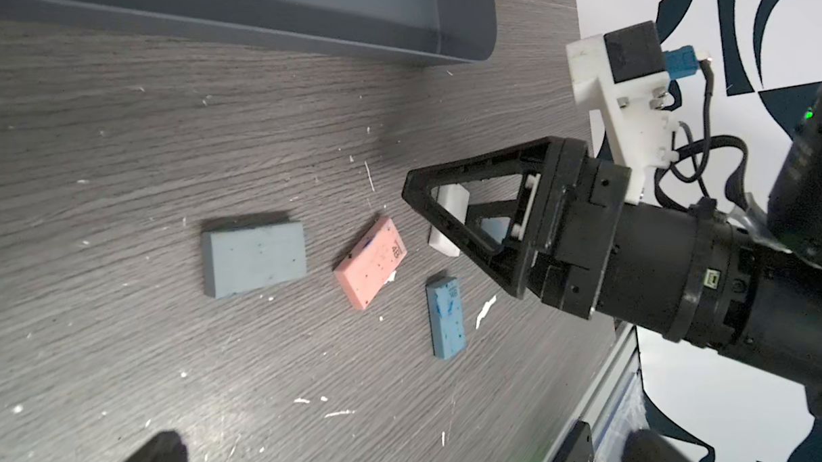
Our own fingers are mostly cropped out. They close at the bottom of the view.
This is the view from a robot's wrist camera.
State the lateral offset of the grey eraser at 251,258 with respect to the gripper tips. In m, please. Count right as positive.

-0.062

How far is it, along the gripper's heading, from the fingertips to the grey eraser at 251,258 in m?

0.100

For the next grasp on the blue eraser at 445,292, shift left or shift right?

right

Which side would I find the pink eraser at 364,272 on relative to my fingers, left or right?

left

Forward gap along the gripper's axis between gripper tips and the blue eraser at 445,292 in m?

0.178

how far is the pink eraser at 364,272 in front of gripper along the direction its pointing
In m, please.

0.139

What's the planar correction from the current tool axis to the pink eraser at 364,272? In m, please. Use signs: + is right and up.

[-0.017, -0.053]

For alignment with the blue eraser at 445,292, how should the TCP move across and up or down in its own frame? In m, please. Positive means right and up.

[0.033, -0.095]

